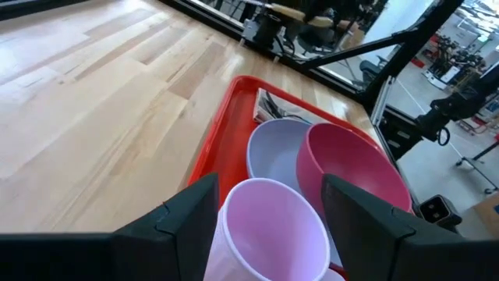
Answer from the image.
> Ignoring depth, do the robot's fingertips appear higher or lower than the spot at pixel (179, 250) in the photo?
higher
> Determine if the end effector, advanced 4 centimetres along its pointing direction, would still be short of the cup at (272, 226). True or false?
true
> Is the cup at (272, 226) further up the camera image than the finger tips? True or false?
false
